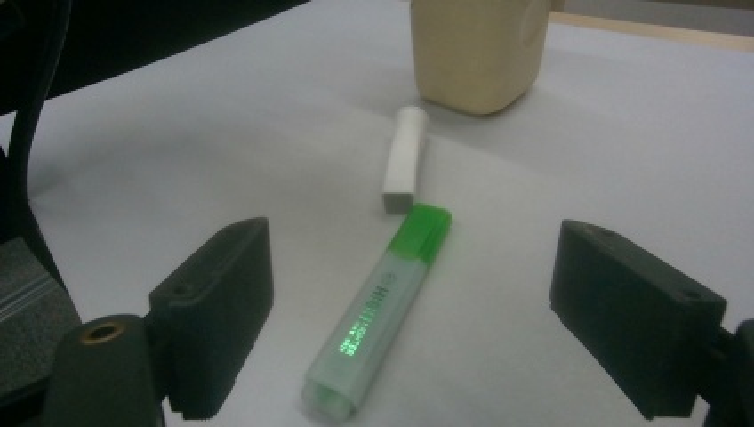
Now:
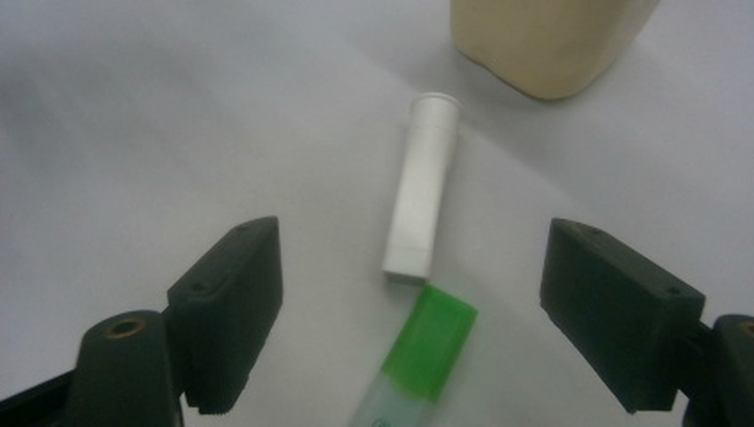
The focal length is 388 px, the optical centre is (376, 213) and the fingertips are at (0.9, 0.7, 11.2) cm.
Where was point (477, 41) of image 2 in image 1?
[433, 84]
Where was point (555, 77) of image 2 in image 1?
[485, 94]
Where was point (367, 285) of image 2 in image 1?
[366, 216]
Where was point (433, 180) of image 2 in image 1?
[411, 145]
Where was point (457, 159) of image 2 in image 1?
[428, 150]
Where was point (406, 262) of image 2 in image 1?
[398, 186]
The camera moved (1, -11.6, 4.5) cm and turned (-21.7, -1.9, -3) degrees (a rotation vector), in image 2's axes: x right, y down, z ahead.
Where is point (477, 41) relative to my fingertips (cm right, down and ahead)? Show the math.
Same point in image 1: (433, 84)
Lens distortion: small
With the camera's turn undone = (433, 84) rotated by (21.7, 1.9, 3) degrees = (475, -110)
Disparity in y = -110 - 41 = -151 px
Pixels from centre = -110 - 213 = -323 px
Depth = (focal length * move down - pixels from centre * move ahead) / disparity = (388 * (-11.6) - (-323) * 4.5) / (-151) = (-4500.8 - (-1453.5)) / (-151) = -3047.3 / (-151) = 20.2 cm
Right of the camera = (x - centre x) * depth / focal length = (477 - 376) * 20.2 / 388 = 5.3 cm
Down from the camera = (y - centre y) * depth / focal length = (41 - 213) * 20.2 / 388 = -9.0 cm
Offset = (right, down, depth) - fingertips = (5.3, -9.0, 20.2) - (0.9, 0.7, 11.2) = (4.4, -9.7, 9.0) cm
Between the fingers? no
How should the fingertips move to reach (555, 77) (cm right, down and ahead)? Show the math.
Same point in image 1: (485, 94)
Lens distortion: small
With the camera's turn undone = (485, 94) rotated by (21.7, 1.9, 3) degrees = (537, -93)
Disparity in y = -93 - 77 = -170 px
Pixels from centre = -93 - 213 = -306 px
Depth = (focal length * move down - pixels from centre * move ahead) / disparity = (388 * (-11.6) - (-306) * 4.5) / (-170) = (-4500.8 - (-1377)) / (-170) = -3123.8 / (-170) = 18.4 cm
Right of the camera = (x - centre x) * depth / focal length = (555 - 376) * 18.4 / 388 = 8.5 cm
Down from the camera = (y - centre y) * depth / focal length = (77 - 213) * 18.4 / 388 = -6.4 cm
Offset = (right, down, depth) - fingertips = (8.5, -6.4, 18.4) - (0.9, 0.7, 11.2) = (7.6, -7.1, 7.2) cm
Between the fingers? no
